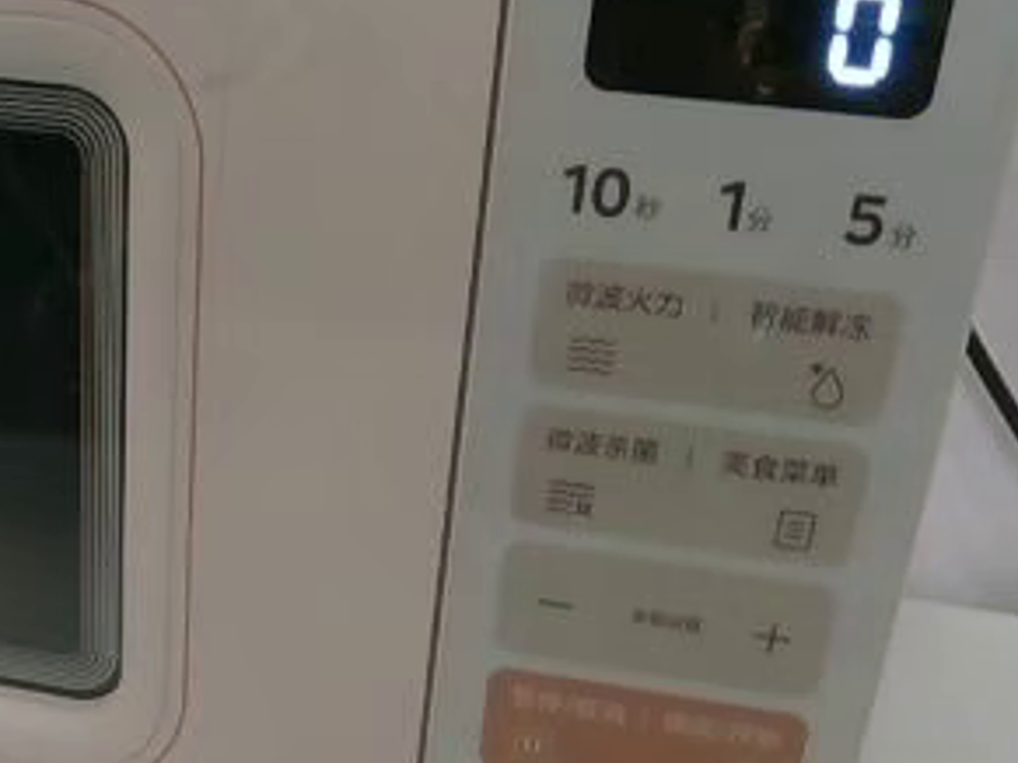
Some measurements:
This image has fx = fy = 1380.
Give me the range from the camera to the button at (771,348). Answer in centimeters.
It's 22.8cm away.
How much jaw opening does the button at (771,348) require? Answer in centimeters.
It measures about 2.1cm.
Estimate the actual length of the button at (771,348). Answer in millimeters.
Around 59mm long.
